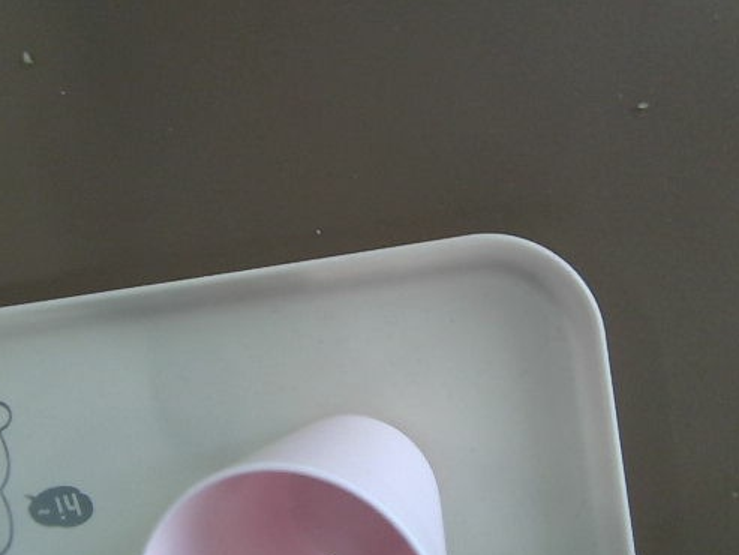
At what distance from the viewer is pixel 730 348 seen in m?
0.215

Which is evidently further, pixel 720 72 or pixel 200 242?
pixel 200 242

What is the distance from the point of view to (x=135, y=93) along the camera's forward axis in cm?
24.4

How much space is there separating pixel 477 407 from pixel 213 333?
3.72 inches

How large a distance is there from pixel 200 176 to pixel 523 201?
4.36 inches

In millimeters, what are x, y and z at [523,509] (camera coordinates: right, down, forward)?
(50, 76, 228)

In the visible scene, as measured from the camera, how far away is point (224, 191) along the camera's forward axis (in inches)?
9.47

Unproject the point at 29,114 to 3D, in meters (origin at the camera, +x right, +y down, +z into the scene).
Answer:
(-0.126, -0.060, 0.252)

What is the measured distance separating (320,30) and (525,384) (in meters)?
0.134

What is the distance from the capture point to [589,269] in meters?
0.220

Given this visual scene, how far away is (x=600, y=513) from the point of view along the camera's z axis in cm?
22.3

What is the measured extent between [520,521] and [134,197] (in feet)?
0.570

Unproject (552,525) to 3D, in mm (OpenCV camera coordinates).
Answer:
(59, 81, 227)

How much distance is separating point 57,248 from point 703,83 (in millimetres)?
225

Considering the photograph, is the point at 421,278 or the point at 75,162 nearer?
the point at 421,278

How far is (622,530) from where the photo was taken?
0.728 ft

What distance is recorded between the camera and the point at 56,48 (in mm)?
248

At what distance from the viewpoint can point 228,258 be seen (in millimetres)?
242

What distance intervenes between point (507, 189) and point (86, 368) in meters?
0.165

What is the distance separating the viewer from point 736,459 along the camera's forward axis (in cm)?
21.7

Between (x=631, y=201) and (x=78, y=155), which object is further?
(x=78, y=155)
